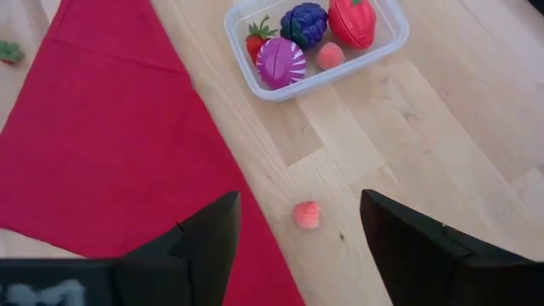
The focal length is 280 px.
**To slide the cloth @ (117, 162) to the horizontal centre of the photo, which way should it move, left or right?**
Right

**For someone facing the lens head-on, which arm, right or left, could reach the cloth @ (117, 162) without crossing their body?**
Right

